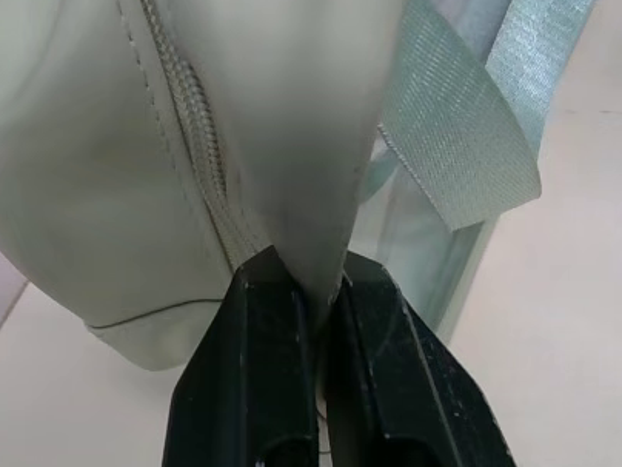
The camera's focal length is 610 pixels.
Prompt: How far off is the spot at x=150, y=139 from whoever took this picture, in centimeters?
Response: 9.0

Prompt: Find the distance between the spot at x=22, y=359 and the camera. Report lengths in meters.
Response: 0.265

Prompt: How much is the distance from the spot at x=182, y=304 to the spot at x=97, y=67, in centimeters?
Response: 6.4

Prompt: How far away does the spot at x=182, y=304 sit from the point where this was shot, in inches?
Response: 5.2

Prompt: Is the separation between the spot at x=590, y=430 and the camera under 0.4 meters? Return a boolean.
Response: True

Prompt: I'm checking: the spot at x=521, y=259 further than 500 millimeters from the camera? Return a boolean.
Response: False

